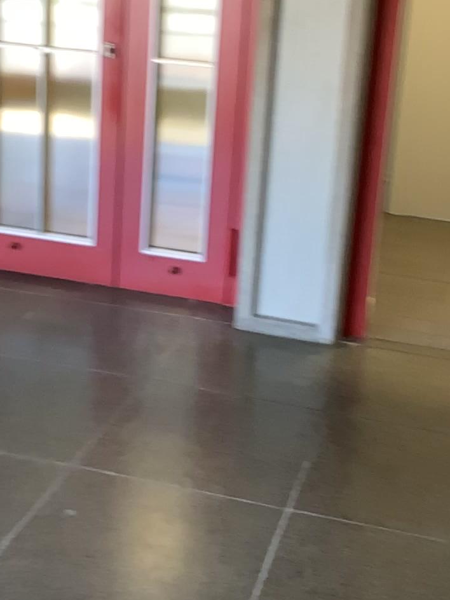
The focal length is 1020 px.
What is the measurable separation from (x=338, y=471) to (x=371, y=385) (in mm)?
707

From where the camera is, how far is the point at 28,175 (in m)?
4.75

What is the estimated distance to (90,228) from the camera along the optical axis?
4.73m

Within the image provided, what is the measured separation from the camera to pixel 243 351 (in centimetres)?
410

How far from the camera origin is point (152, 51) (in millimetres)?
4358

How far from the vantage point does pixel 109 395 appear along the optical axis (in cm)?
365

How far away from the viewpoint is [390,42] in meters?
3.98

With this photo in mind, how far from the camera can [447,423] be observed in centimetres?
360

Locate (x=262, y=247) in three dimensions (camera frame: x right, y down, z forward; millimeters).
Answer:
(154, -220, 4252)

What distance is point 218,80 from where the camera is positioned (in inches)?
170

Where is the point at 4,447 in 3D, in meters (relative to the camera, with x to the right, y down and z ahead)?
(-0.69, 0.46, 3.23)

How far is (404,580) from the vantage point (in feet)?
8.86

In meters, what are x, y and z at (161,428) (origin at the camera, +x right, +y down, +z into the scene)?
(-0.21, 0.42, 3.43)
